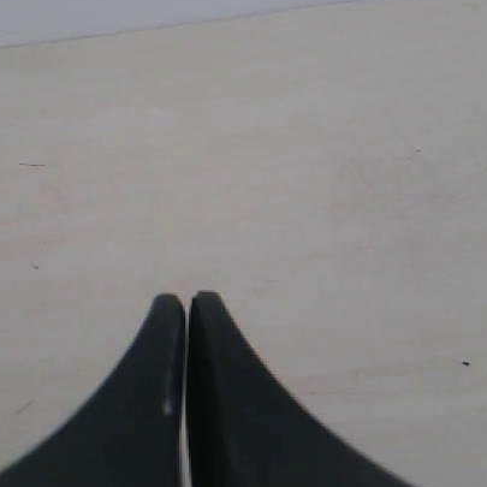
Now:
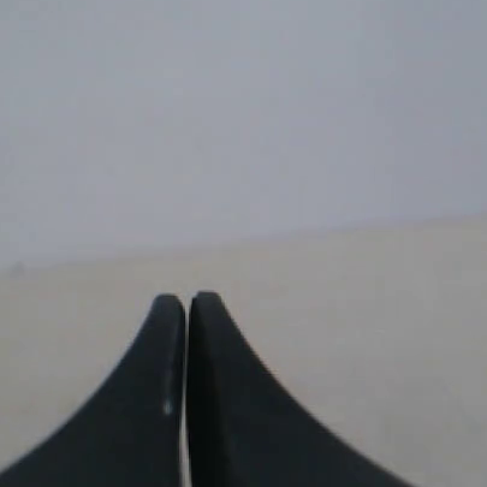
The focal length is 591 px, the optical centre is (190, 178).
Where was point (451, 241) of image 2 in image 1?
[423, 11]
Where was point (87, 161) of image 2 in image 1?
out of view
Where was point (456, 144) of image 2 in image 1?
out of view
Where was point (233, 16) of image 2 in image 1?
out of view
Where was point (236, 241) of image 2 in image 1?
[197, 12]
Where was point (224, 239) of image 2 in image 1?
[185, 11]
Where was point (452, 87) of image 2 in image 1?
out of view
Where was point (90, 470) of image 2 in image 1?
on the gripper
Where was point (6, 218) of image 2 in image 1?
out of view
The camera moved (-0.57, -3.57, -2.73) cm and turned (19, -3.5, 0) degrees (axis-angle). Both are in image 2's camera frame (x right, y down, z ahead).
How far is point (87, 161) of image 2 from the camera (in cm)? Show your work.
Same point in image 1: out of view, so can't triangulate
Depth ~ 67.7 cm
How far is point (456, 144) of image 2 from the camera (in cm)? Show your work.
Same point in image 1: out of view, so can't triangulate
Depth ~ 67.9 cm
